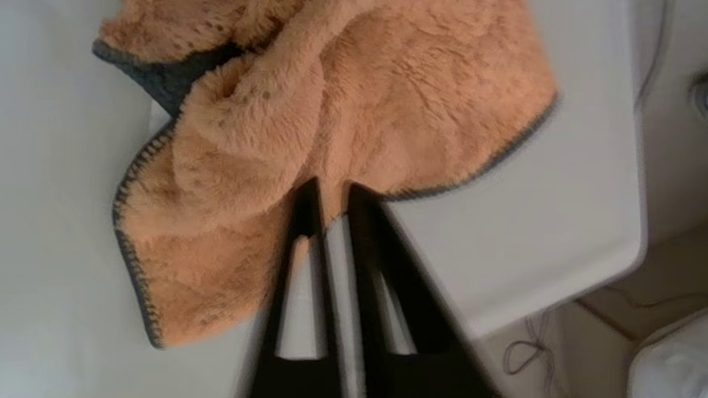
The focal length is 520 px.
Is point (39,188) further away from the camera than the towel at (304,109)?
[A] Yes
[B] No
[A] Yes
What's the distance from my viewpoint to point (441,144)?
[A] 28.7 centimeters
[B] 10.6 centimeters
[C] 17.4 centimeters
[C] 17.4 centimeters
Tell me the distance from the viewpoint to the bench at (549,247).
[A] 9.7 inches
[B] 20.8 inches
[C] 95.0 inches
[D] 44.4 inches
[A] 9.7 inches
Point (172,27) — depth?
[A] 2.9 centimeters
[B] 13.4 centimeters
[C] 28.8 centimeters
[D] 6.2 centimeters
[B] 13.4 centimeters
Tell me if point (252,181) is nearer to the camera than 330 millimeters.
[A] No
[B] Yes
[B] Yes
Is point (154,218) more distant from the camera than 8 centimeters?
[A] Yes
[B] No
[A] Yes
